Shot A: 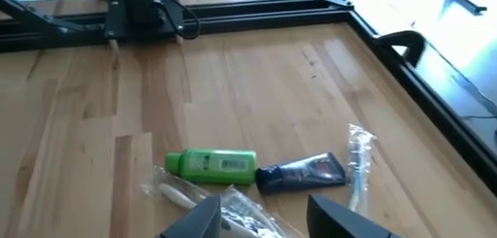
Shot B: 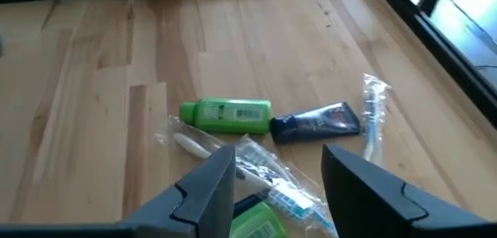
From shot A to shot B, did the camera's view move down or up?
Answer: down
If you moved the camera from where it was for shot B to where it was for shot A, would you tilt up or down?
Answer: up
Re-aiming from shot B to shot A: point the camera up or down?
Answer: up
